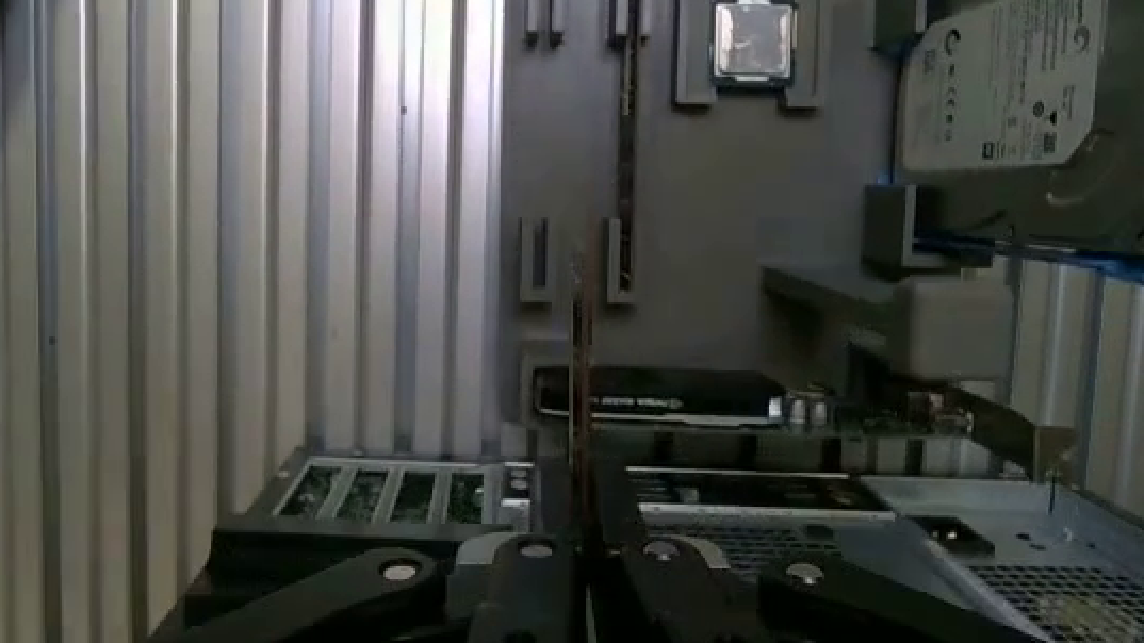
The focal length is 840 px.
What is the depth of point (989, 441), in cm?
28.7
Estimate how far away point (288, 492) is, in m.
0.326
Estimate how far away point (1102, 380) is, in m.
0.388
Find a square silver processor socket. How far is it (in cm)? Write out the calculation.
Location: (753, 28)
Edges: (715, 40), (793, 43)
Size in the image = √((793 − 715)² + (43 − 40)²) = 78 px
True size ≈ 3.3 cm
Depth = focal length × true size ÷ size in the image = 840 × 3.3 ÷ 78 = 35.5 cm
